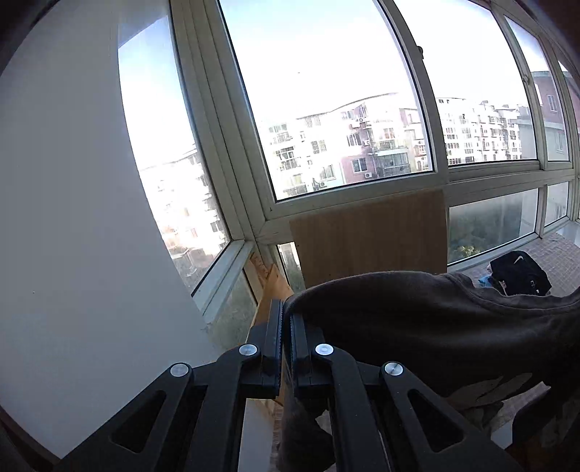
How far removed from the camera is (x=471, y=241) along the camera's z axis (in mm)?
746

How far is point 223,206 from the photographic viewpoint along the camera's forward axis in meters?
0.622

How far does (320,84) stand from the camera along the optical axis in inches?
21.16

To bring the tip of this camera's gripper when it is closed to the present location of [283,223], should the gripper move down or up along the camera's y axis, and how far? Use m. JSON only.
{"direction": "up", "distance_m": 0.105}

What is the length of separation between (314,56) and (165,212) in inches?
23.95

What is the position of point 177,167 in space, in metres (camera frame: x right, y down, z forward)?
(-0.256, -0.183, 0.452)

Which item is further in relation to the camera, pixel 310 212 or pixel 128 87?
pixel 310 212

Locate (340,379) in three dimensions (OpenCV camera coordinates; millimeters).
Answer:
(17, 43, 62)

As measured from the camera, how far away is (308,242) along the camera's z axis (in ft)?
2.156

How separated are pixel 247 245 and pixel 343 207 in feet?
1.006

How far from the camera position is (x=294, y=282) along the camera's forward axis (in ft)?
2.691

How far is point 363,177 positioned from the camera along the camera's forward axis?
650 millimetres

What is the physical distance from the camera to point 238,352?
77 millimetres

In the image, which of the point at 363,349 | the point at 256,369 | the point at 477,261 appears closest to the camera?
the point at 256,369

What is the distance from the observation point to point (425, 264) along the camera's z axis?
0.657 meters

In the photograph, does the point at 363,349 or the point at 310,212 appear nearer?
the point at 363,349

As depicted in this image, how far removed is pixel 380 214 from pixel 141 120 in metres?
0.654

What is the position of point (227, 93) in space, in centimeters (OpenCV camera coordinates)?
(-17.0, -42.5, 50.1)

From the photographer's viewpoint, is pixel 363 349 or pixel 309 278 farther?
pixel 309 278

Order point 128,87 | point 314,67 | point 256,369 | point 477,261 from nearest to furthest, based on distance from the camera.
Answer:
point 256,369 < point 128,87 < point 314,67 < point 477,261

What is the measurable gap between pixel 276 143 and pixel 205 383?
0.655 m

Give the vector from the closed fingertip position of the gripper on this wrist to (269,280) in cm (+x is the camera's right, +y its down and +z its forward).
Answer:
(-5.6, 6.9, 54.4)

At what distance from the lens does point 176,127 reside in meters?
0.453

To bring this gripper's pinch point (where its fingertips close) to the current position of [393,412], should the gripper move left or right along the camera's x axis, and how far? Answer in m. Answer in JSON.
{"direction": "right", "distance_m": 0.032}

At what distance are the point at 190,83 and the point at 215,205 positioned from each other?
1.224ft

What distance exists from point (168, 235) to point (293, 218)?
14.78 inches

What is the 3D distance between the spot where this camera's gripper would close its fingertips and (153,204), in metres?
0.357
